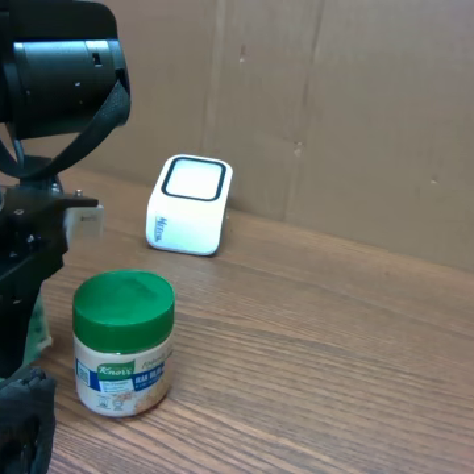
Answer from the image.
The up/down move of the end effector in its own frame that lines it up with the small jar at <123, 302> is 8.2 cm down.
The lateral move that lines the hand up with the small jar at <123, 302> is 10.1 cm to the left.
